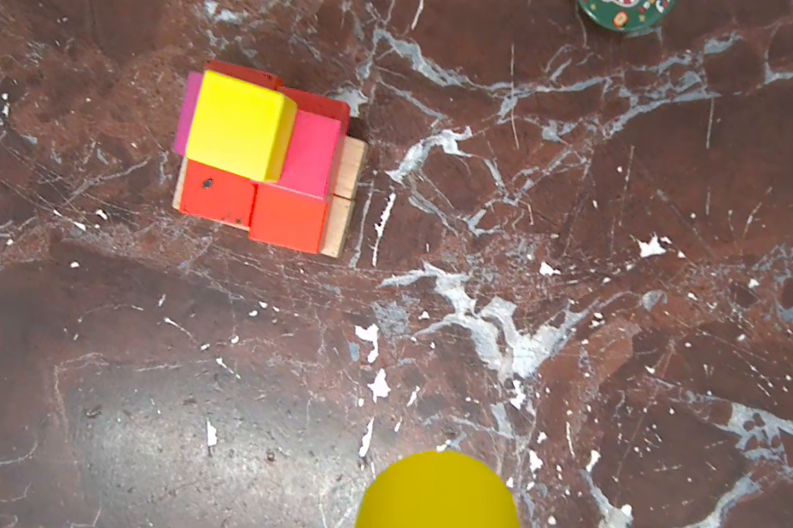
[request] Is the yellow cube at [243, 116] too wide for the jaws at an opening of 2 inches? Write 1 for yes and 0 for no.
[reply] 0
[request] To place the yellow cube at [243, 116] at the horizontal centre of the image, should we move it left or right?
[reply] Right.
